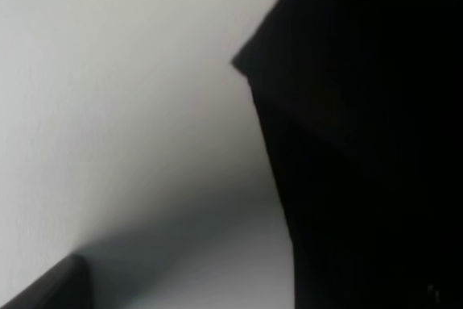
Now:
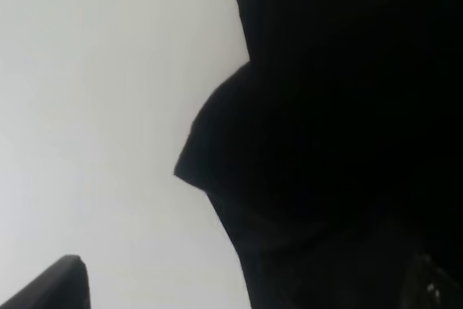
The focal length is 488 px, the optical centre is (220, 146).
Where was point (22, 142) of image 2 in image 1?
out of view
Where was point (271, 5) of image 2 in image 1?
out of view
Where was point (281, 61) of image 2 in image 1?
out of view
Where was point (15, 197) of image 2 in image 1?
out of view
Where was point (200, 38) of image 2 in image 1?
out of view
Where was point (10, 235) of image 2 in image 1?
out of view
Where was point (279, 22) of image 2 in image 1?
out of view
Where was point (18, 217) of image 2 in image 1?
out of view
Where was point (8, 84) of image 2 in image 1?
out of view
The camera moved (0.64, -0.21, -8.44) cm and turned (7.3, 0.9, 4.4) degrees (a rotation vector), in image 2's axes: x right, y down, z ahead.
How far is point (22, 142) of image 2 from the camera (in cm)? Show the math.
In image 1: out of view, so can't triangulate
Depth by eye ~ 17.6 cm
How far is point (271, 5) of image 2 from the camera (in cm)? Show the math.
In image 1: out of view, so can't triangulate
Depth by eye ~ 17.6 cm
